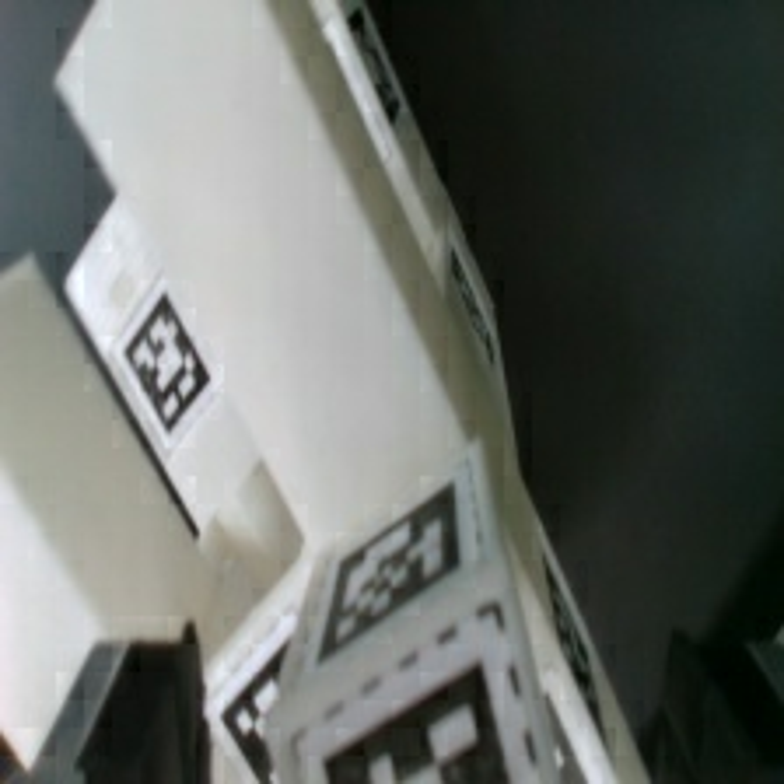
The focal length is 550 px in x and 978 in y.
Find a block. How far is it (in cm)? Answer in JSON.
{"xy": [411, 659], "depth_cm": 6.1}
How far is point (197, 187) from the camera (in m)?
0.08
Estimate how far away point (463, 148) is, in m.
0.18
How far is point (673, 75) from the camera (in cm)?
17.3
